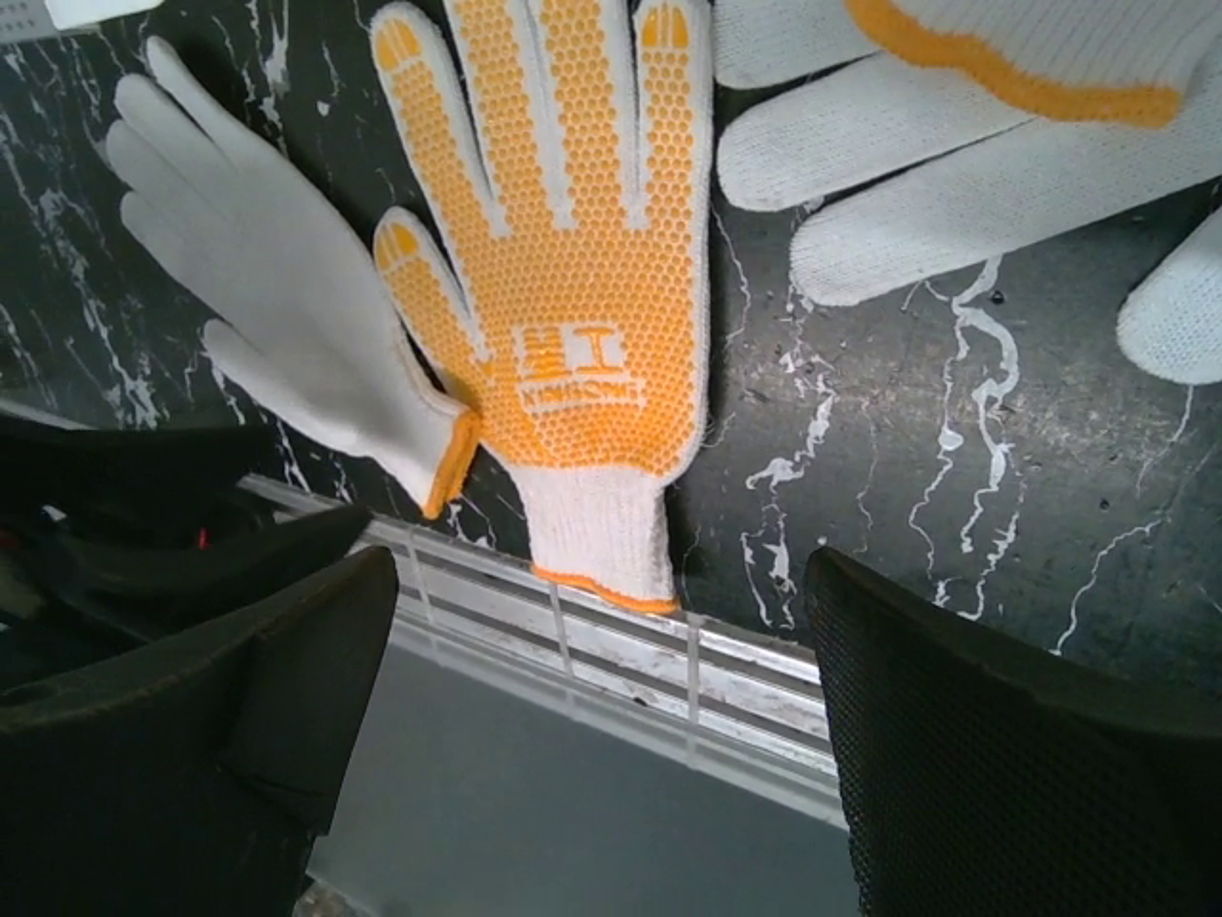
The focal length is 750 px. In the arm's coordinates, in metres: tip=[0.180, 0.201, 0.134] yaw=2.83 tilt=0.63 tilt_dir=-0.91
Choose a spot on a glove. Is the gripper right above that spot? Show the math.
Glove: at (566, 319)
Where the gripper would land: (799, 365)
Offset right in the image ≈ -0.083 m
Offset up in the image ≈ 0.002 m
Image right, in the arm's axes = (cos(yaw), sin(yaw)) = (cos(2.83), sin(2.83)) = (-0.952, 0.307)
Image up, in the arm's axes = (-sin(yaw), cos(yaw)) = (-0.307, -0.952)
Move = offset right × image right + offset up × image up = -0.083 × (-0.952, 0.307) + 0.002 × (-0.307, -0.952) = (0.078, -0.027) m
Goal = tip + move = (0.180, 0.201) + (0.078, -0.027) = (0.258, 0.174) m
Distance to move = √(0.078² + (-0.027)²) = 0.083 m
Lined up (within 0.02 m)? 0.083 ≥ 0.02, so no
